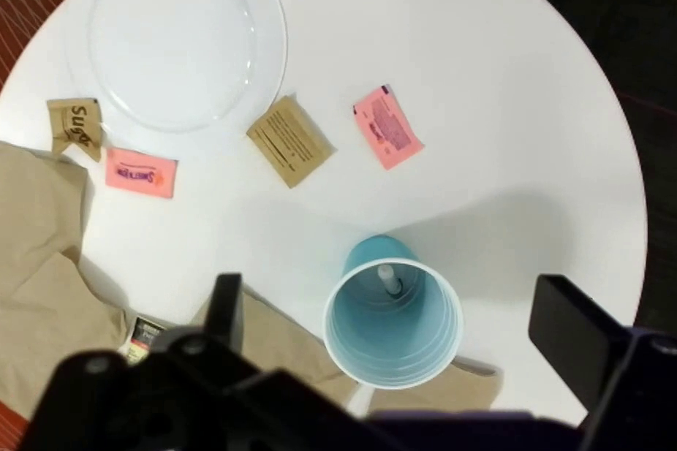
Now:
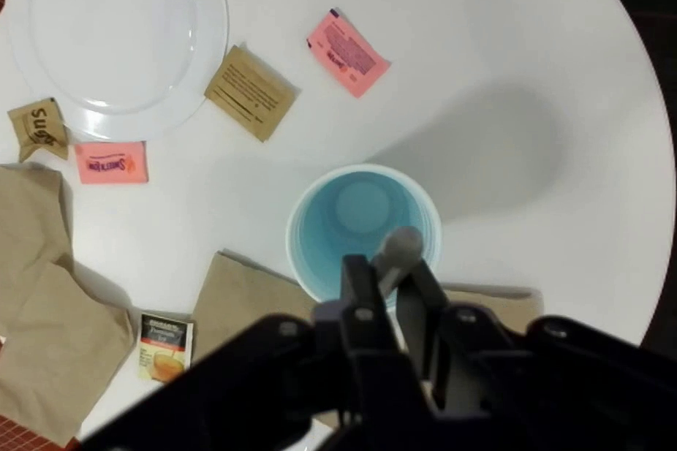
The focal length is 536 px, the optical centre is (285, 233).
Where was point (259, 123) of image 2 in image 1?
[291, 170]
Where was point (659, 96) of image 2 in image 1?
[645, 230]
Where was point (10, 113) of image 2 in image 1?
[49, 103]
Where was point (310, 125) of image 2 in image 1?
[338, 183]
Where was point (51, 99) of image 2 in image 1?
[94, 99]
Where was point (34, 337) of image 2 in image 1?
[25, 317]
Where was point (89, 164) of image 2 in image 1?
[118, 169]
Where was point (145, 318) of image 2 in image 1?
[139, 321]
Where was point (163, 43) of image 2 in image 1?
[217, 75]
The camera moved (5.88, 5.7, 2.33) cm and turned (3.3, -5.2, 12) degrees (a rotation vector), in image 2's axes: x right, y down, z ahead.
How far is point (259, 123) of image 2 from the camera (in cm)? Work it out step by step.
Same point in image 1: (291, 170)
Lens distortion: small
Without the rotation = (291, 170) rotated by (-3.3, 5.2, -12) degrees = (329, 196)
Shift in y = 196 - 123 = 73 px
Pixels from centre = 196 - 233 = -37 px
Depth = (focal length × move down - pixels from centre × move ahead) / shift = (536 × 5.7 - (-37) × 2.33) / 73 = (3055.2 - (-86.21)) / 73 = 3141.41 / 73 = 43.0 cm
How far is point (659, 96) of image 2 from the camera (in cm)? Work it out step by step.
Same point in image 1: (645, 230)
Lens distortion: small
Without the rotation = (645, 230) rotated by (-3.3, 5.2, -12) degrees = (713, 176)
Shift in y = 176 - 96 = 80 px
Pixels from centre = 176 - 233 = -57 px
Depth = (focal length × move down - pixels from centre × move ahead) / shift = (536 × 5.7 - (-57) × 2.33) / 80 = (3055.2 - (-132.81)) / 80 = 3188.01 / 80 = 39.9 cm
